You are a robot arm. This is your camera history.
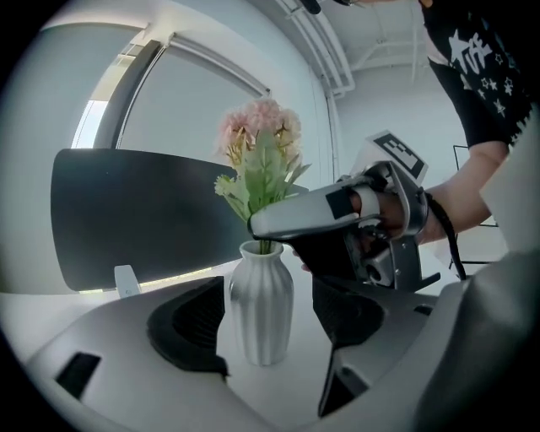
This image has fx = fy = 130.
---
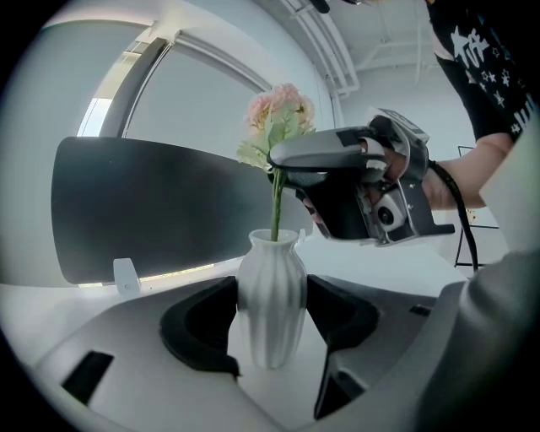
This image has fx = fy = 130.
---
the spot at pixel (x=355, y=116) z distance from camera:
136.1 centimeters
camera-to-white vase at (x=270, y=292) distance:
6.9 centimeters
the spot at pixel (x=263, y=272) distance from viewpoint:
7.4 centimeters
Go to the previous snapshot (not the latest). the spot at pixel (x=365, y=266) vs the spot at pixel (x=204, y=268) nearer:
the spot at pixel (x=365, y=266)
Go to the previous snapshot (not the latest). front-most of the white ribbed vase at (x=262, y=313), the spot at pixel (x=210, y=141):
the white ribbed vase at (x=262, y=313)
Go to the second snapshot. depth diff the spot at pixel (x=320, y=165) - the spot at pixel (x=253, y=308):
2.9 centimeters
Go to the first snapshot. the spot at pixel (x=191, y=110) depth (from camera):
38.8 centimeters
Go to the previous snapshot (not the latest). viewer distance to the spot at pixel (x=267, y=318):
8.2 centimeters
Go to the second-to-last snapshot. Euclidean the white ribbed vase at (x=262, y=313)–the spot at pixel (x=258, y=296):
1.5 centimeters
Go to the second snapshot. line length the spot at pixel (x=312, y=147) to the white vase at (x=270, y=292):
10.8 centimeters
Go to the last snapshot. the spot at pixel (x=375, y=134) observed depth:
8.5 centimeters
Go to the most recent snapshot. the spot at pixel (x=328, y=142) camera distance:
8.8 centimeters
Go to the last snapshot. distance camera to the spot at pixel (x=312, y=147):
9.1 centimeters
